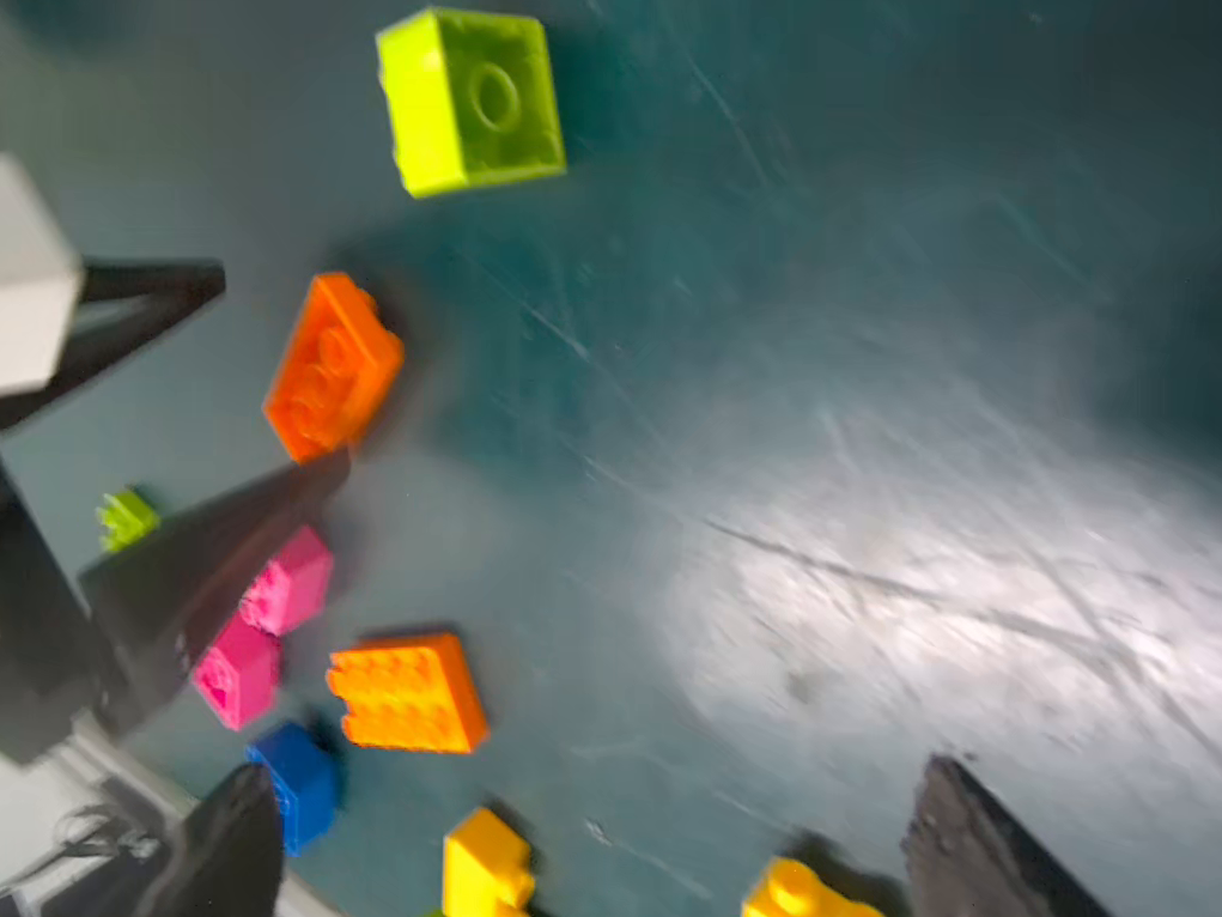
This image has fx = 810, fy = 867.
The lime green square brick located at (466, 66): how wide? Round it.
About 4 centimetres.
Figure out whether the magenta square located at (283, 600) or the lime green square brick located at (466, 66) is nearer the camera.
The lime green square brick, by the look of it.
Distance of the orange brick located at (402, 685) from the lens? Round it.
26 centimetres.
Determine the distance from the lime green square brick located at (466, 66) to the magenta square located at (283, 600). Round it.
Just about 20 centimetres.
